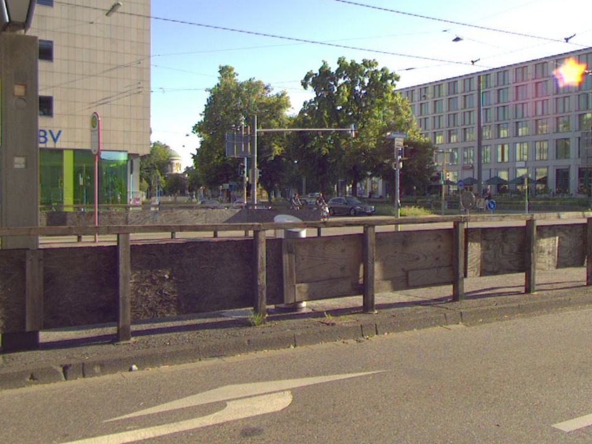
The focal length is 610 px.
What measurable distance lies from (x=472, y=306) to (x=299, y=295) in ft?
6.97

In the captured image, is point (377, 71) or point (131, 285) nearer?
point (131, 285)

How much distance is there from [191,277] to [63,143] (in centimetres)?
3497

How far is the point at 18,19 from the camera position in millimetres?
5300

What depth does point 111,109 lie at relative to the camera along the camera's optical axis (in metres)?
39.3

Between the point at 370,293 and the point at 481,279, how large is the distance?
246cm

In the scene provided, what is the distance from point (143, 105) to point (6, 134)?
36.8m

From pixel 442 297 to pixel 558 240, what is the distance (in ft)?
8.07

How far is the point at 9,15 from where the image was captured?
17.1 feet

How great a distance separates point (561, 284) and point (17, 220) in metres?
7.54

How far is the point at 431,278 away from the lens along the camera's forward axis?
7.70m

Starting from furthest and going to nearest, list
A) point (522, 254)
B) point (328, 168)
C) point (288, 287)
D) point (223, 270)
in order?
point (328, 168) → point (522, 254) → point (288, 287) → point (223, 270)

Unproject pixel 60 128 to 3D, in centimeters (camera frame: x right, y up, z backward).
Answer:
(-1473, 562, -3770)

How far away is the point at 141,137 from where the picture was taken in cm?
4049

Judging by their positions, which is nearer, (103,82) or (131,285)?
(131,285)

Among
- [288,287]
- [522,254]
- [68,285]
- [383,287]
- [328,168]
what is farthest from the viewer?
[328,168]

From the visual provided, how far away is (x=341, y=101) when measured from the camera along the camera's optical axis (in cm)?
6772

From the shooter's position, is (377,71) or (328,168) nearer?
(377,71)

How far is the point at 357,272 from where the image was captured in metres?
7.12

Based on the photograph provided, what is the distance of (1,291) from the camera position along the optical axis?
5.09 meters

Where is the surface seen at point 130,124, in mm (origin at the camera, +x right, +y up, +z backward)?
(-10936, 6191, -40036)

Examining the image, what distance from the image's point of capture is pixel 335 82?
2703 inches

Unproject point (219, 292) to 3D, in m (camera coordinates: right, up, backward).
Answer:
(-0.78, -0.67, -6.20)
